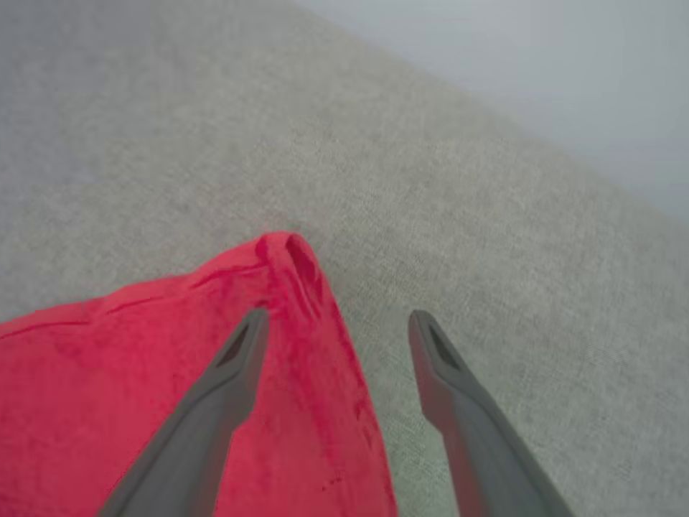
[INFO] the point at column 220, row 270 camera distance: 0.148m.
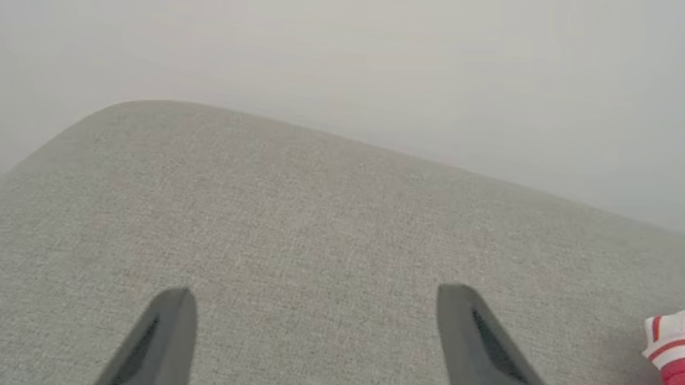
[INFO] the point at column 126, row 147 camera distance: 0.444m.
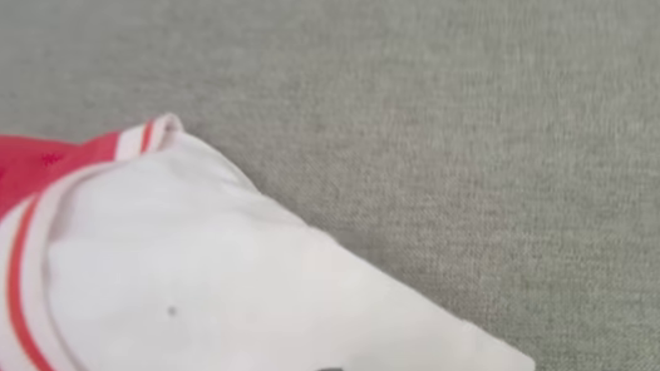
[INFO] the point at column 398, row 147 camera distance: 0.181m.
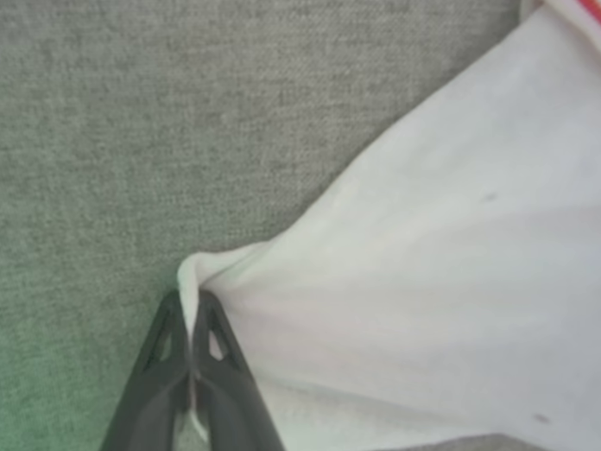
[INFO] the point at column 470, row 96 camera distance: 0.102m.
